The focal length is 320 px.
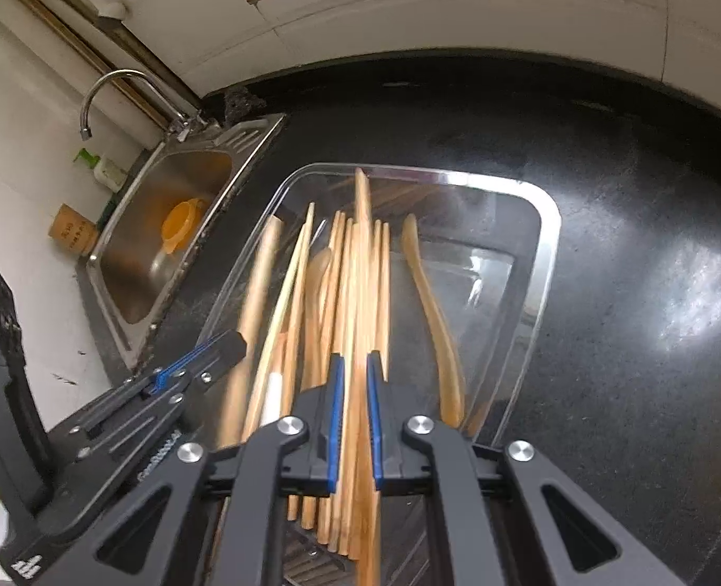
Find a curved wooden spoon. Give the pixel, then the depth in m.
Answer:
(432, 298), 0.197 m

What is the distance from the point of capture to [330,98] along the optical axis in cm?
35.7

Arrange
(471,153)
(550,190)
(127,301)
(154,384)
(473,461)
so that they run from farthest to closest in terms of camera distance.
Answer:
(127,301)
(471,153)
(550,190)
(154,384)
(473,461)

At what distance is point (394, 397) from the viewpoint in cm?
9.6

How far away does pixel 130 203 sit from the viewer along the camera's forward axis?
58.3 cm

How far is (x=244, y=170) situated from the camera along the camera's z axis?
0.358 meters

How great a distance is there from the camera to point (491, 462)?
0.230 feet

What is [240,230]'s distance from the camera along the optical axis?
323 millimetres

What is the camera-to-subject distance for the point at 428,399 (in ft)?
0.595

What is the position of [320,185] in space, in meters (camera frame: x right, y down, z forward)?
(-0.031, -0.085, 0.244)

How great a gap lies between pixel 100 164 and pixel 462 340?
952mm

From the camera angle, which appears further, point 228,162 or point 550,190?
point 228,162

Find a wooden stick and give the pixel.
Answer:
(363, 256)

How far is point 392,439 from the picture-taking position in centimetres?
7.7

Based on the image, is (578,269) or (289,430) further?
(578,269)

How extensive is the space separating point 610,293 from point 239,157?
1.424 feet

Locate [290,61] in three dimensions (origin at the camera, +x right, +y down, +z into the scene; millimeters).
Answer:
(-99, -327, 362)

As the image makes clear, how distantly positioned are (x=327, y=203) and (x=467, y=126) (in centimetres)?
14.4

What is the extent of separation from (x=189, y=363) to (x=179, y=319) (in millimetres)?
203
